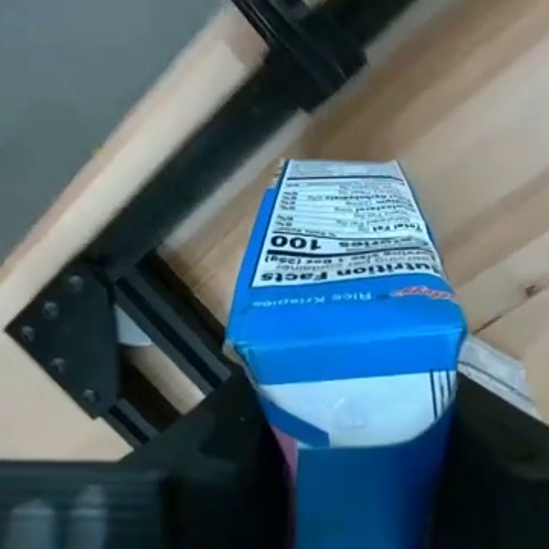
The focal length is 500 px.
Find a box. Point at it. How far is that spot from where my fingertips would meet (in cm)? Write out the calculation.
Where the fingertips would meet: at (347, 366), depth ≈ 11.0 cm
Box: at (346, 333), depth ≈ 6.5 cm
Ahead = object depth - fingertip depth = 6.5 - 11.0 = -4.5 cm
Right of the fingertips ≈ -0.4 cm
Down from the fingertips ≈ -1.2 cm
Distance = √(ahead² + right² + down²) = √((-4.5)² + (-0.4)² + (-1.2)²) = 4.7 cm
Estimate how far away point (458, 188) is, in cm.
18.2
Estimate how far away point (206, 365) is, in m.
0.210
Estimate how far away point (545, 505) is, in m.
0.051
